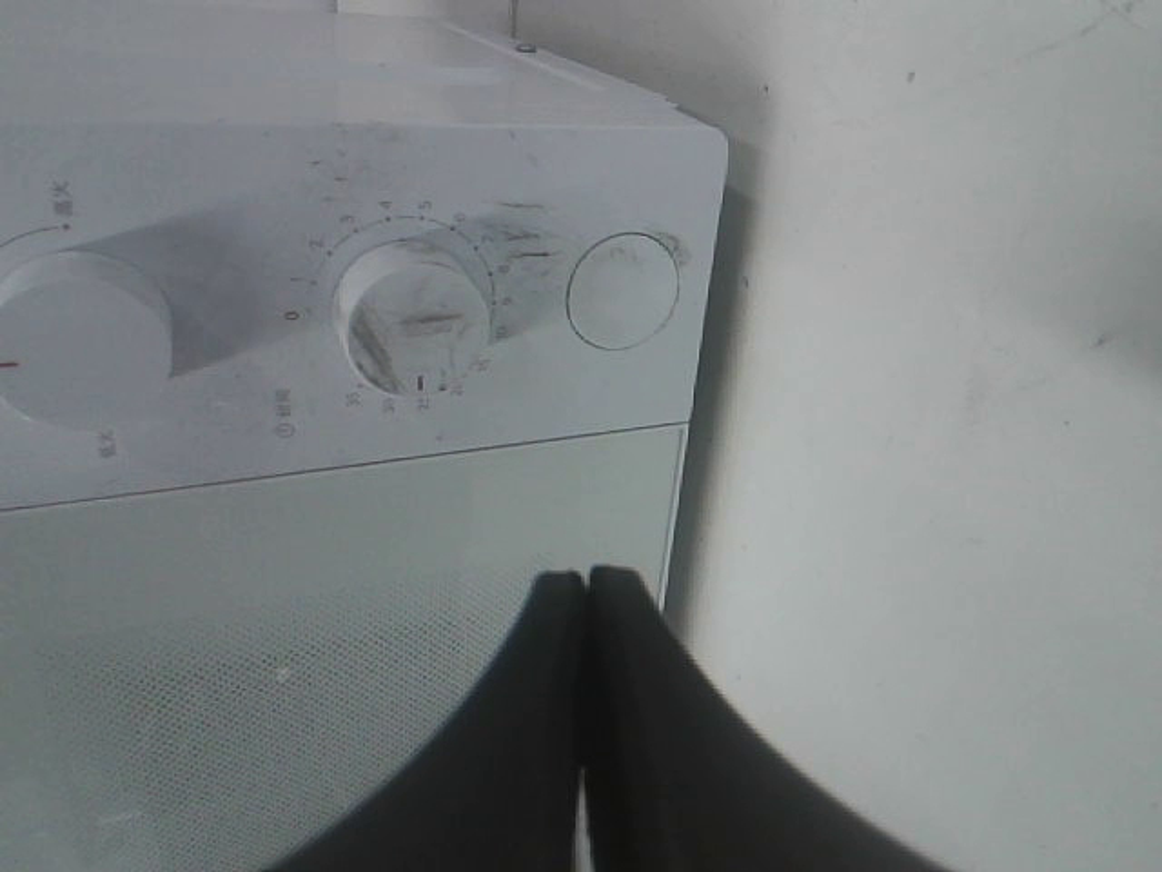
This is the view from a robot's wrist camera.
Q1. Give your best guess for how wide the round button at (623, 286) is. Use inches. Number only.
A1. 1.4

